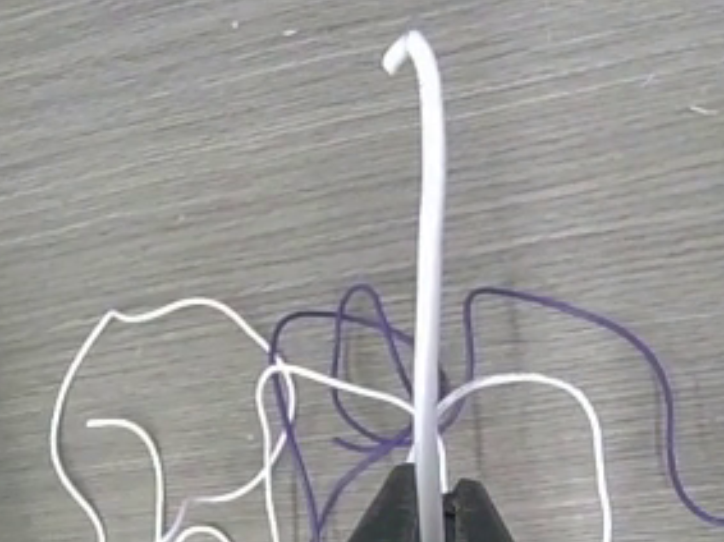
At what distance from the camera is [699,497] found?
293 millimetres

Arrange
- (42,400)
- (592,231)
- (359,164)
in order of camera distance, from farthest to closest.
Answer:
(42,400) → (359,164) → (592,231)

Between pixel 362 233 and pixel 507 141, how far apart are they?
2.25 inches

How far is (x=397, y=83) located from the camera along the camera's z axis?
34.3 centimetres

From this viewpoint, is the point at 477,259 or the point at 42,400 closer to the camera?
the point at 477,259

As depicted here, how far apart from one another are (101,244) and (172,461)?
0.084 metres

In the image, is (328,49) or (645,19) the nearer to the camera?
(645,19)

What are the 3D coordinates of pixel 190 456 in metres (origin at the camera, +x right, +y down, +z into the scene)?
(-0.060, 0.065, 0.353)

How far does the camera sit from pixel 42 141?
390 millimetres

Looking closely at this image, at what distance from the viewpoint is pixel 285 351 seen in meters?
0.346

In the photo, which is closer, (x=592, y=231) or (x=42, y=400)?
(x=592, y=231)

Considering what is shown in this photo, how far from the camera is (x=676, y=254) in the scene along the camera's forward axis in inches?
11.99

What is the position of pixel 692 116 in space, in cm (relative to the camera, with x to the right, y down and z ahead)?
(10.2, -4.8, 30.8)

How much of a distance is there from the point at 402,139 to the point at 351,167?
2.0cm

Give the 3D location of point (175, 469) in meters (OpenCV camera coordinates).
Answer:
(-0.065, 0.070, 0.355)

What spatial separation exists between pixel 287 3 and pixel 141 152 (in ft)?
0.243

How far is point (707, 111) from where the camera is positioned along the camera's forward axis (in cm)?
30.7

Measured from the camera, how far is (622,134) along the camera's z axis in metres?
0.315

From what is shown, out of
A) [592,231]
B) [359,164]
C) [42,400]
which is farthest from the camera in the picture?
[42,400]

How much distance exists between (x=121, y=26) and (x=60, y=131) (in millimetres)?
45

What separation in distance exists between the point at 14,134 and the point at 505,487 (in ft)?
0.744

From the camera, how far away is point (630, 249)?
0.310 meters

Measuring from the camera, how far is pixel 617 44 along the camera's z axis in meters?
0.319
